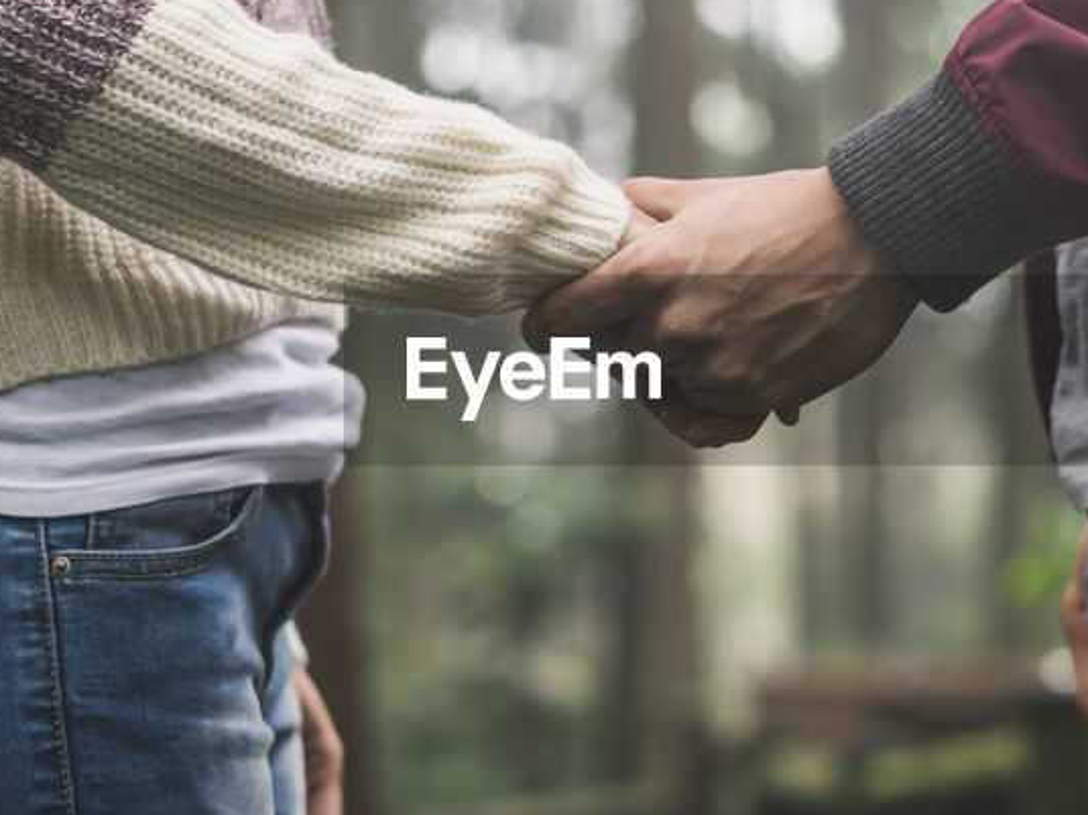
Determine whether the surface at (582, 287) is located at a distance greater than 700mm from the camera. yes
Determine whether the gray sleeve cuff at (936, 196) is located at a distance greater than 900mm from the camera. yes
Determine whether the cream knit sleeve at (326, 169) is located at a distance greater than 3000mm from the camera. no
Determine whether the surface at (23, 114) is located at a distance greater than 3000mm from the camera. no
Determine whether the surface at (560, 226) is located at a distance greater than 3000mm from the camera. no
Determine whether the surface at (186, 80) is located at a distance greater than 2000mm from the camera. no
